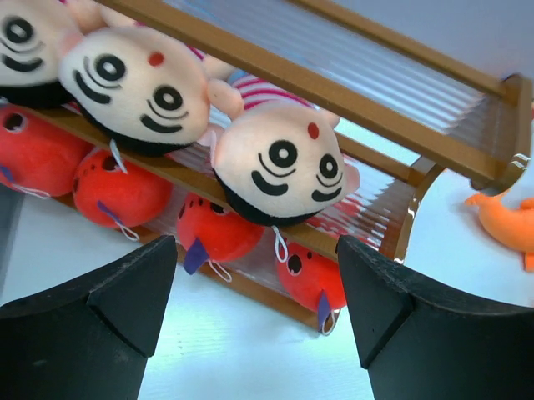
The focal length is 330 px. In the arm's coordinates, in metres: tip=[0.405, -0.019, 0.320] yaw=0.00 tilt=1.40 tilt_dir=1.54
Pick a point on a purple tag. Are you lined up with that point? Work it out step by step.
Purple tag: pixel (197, 256)
Spot straight below the gripper: (225, 331)
Error right in the image ≈ -0.038 m
Error up in the image ≈ 0.063 m
Image right, in the arm's axes = (cos(yaw), sin(yaw)) = (cos(0.00), sin(0.00)) = (1.000, 0.000)
Image up, in the arm's axes = (-sin(yaw), cos(yaw)) = (0.000, 1.000)
Move = error right × image right + error up × image up = -0.038 × (1.000, 0.000) + 0.063 × (0.000, 1.000) = (-0.038, 0.063) m
Goal = tip + move = (0.405, -0.019) + (-0.038, 0.063) = (0.367, 0.044) m
Distance to move = √((-0.038)² + 0.063²) = 0.074 m
Lined up (within 0.02 m)? 0.074 ≥ 0.02, so no
